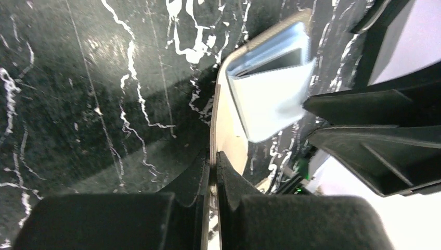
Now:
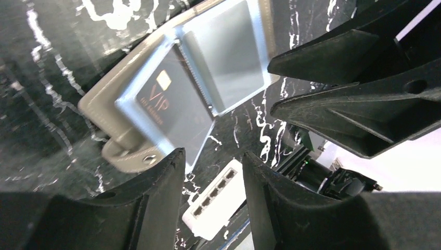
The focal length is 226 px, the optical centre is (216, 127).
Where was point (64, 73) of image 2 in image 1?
[140, 100]
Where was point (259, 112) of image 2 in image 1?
[274, 142]
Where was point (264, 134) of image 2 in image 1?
[273, 162]
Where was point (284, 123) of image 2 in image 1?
[289, 153]
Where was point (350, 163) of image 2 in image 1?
[331, 191]
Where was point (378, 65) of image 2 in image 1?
[404, 120]
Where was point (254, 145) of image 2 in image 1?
[263, 172]
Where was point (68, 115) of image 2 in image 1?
[130, 140]
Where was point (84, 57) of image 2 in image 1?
[160, 86]
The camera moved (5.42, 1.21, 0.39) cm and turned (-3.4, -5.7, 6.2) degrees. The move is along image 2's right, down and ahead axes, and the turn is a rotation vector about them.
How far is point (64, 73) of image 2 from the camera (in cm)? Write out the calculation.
Same point in image 1: (140, 100)
Lens distortion: small
Corrected for the turn = (140, 100) rotated by (3.4, 5.7, -6.2) degrees = (161, 94)
Parallax in x = 161 - 64 = 97 px
Pixels from centre = 161 - 216 = -55 px
Depth = (focal length * move right - pixels from centre * move ahead) / parallax = (226 * 5.42 - (-55) * 0.39) / 97 = (1224.92 - (-21.45)) / 97 = 1246.37 / 97 = 12.8 cm
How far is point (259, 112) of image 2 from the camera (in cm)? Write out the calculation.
Same point in image 1: (274, 142)
Lens distortion: small
Corrected for the turn = (274, 142) rotated by (3.4, 5.7, -6.2) degrees = (299, 121)
Parallax in x = 299 - 259 = 40 px
Pixels from centre = 299 - 216 = 83 px
Depth = (focal length * move right - pixels from centre * move ahead) / parallax = (226 * 5.42 - 83 * 0.39) / 40 = (1224.92 - 32.37) / 40 = 1192.55 / 40 = 29.8 cm
